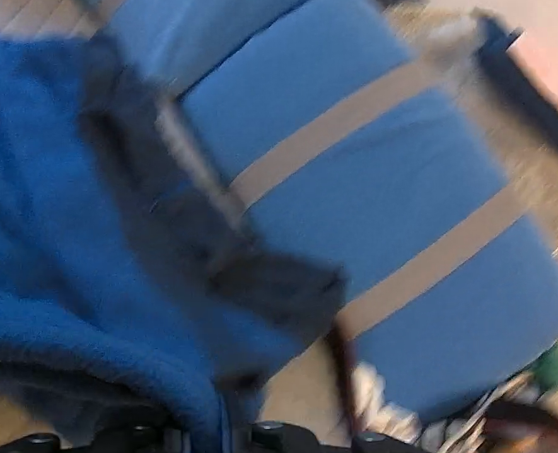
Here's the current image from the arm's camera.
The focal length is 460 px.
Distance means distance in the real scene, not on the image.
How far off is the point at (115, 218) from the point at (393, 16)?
Roughly 55.3 centimetres in a straight line.
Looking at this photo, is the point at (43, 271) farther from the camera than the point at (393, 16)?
No.
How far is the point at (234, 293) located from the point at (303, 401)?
Close to 16.1 centimetres.
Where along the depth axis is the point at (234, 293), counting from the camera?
47.0 centimetres.
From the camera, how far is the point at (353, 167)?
It's roughly 60.7 centimetres from the lens.
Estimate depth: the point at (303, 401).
Its depth is about 51.9 centimetres.
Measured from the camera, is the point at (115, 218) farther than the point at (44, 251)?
Yes.
